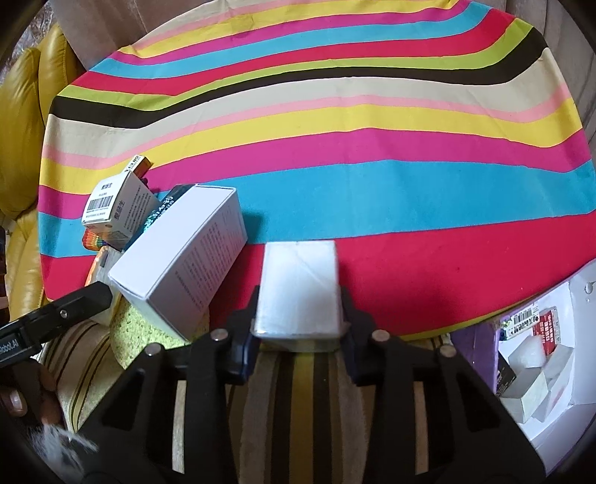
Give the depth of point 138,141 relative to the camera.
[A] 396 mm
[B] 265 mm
[B]
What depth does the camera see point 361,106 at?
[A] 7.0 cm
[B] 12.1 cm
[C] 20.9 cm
[C]
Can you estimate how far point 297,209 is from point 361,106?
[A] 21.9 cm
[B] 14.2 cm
[B]
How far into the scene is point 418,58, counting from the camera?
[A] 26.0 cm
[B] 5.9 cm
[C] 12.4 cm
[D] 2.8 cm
[A]
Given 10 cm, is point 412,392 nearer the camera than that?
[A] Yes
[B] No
[A]
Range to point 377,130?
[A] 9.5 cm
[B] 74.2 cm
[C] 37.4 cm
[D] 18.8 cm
[D]
